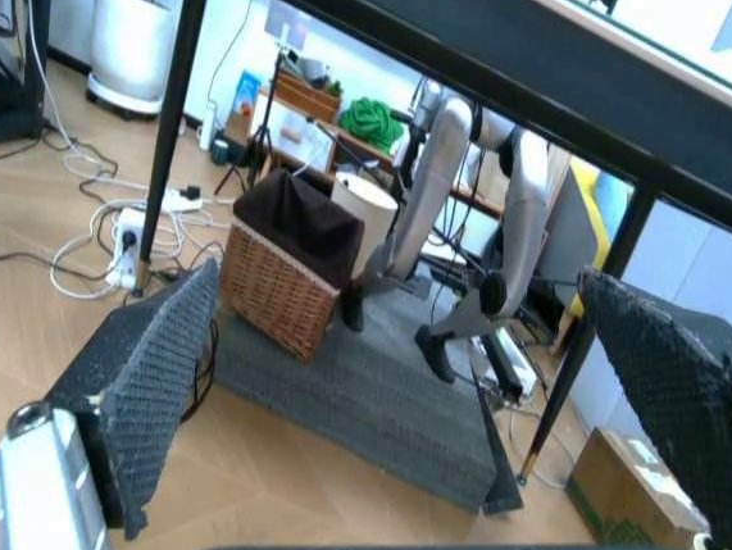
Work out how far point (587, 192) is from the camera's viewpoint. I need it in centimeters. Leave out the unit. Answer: 236
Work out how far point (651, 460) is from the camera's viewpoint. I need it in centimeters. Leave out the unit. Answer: 127
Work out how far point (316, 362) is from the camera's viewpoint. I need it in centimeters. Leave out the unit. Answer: 111
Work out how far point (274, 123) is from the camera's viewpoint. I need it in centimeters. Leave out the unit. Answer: 231
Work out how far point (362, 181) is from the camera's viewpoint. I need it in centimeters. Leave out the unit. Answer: 158
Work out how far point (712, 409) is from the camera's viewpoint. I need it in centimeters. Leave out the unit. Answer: 8
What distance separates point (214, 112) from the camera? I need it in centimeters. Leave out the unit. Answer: 239
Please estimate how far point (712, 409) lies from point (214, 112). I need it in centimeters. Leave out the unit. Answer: 260
